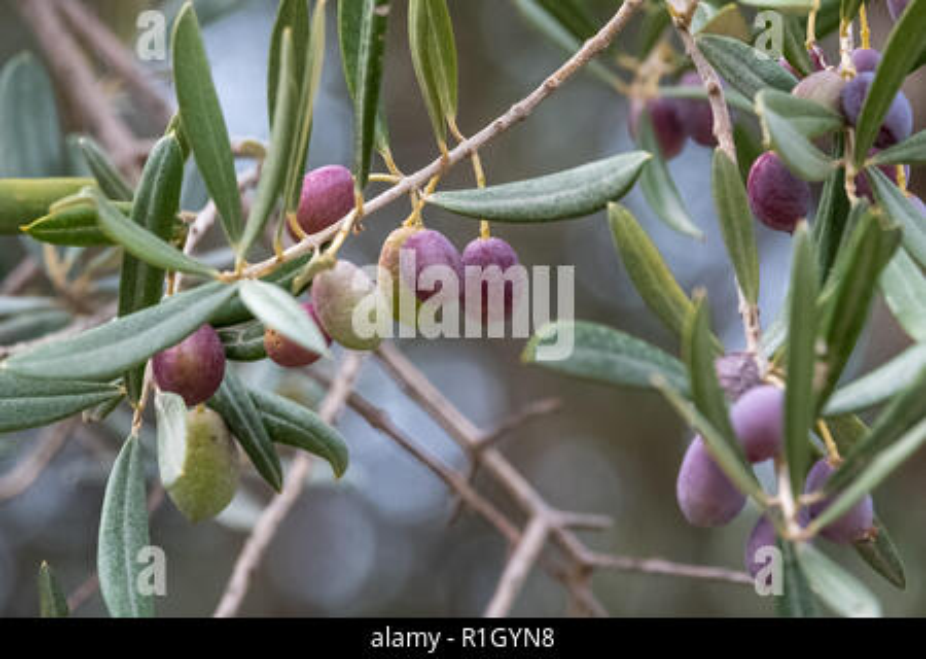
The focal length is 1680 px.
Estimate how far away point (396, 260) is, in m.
0.42
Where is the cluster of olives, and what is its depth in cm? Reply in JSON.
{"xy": [758, 447], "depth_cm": 36.4}
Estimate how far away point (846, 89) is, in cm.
42.0
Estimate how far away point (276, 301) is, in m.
0.38
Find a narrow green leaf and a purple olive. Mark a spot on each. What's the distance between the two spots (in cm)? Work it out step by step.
Narrow green leaf: at (801, 359), depth ≈ 35.0 cm
Purple olive: at (706, 489), depth ≈ 38.3 cm
Difference across the image ≈ 3.4 cm
Depth difference = 38.3 - 35.0 = 3.3 cm
Distance = √(difference across the image² + depth difference²) = √(3.4² + 3.3²) = 4.7 cm
